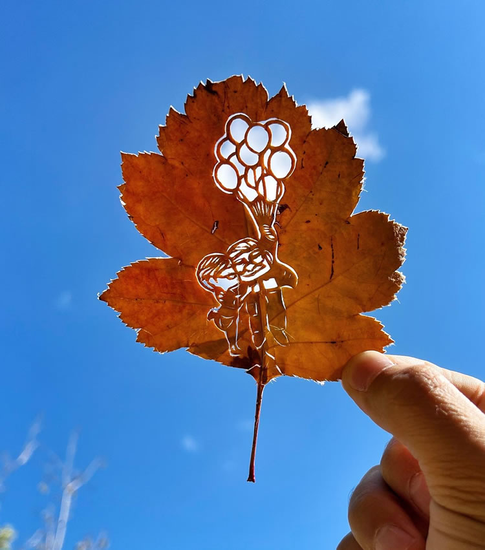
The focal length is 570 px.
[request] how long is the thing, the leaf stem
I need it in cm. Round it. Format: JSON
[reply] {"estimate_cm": 3}
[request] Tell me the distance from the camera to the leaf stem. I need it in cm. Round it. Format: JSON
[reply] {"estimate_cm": 17}
